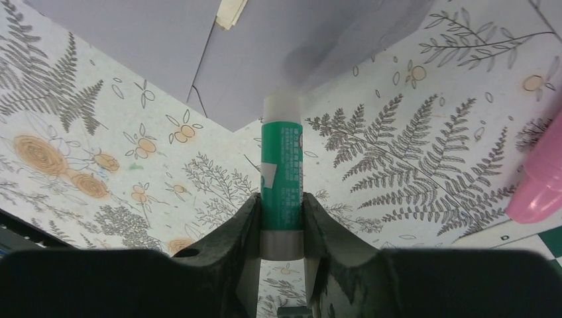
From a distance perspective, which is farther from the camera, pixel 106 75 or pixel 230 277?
pixel 106 75

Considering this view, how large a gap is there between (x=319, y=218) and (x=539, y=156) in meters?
0.133

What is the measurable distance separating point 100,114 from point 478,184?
255 millimetres

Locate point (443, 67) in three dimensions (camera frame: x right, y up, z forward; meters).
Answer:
(0.081, 0.048, 0.144)

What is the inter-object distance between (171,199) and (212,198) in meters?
0.036

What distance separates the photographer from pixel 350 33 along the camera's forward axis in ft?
0.459

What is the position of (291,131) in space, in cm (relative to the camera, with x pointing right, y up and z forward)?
(0.4, 1.4, 12.9)

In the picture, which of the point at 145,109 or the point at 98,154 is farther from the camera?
the point at 98,154

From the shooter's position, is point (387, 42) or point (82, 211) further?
point (82, 211)

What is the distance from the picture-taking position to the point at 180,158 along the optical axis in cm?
20.7

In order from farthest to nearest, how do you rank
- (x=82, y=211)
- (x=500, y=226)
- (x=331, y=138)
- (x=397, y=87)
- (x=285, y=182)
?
1. (x=82, y=211)
2. (x=500, y=226)
3. (x=331, y=138)
4. (x=397, y=87)
5. (x=285, y=182)

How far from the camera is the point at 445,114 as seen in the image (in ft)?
0.522

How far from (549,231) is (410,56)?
0.171 meters

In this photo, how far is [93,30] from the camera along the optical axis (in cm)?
15.6

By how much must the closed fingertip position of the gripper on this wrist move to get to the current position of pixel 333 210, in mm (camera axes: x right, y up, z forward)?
(39, -18, 69)

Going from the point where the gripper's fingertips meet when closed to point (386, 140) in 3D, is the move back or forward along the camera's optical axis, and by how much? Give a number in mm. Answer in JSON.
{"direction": "forward", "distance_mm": 25}

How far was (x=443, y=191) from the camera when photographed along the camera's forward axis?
0.193 m

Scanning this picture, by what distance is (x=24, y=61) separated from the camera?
17.4 centimetres

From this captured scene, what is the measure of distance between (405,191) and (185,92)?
15.8 centimetres

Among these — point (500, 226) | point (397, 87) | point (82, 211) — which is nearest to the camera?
point (397, 87)

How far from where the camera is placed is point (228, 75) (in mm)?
162

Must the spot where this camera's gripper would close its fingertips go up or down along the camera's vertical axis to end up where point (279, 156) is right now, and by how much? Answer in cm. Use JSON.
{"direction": "up", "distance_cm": 2.1}

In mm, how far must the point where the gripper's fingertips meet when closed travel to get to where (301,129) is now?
38

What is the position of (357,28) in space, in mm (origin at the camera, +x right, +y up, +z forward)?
(36, 65, 138)

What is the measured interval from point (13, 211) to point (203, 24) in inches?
11.41

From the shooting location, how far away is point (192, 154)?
0.666 ft

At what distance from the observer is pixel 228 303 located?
6.1 centimetres
